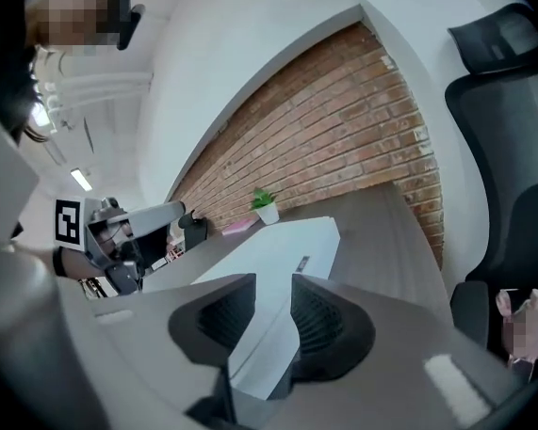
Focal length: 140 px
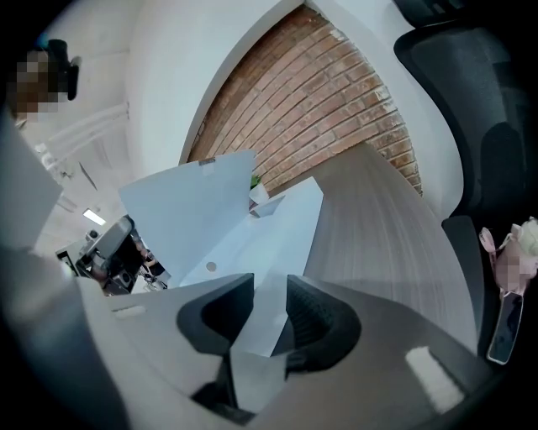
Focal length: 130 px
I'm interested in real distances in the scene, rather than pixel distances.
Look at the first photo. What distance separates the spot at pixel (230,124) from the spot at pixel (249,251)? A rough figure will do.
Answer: ~85 centimeters.
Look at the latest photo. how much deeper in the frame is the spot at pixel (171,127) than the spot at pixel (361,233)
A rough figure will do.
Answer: ~56 centimeters.
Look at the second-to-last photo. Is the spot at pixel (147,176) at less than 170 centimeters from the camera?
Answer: No.
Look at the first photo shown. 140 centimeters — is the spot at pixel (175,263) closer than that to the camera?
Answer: Yes.
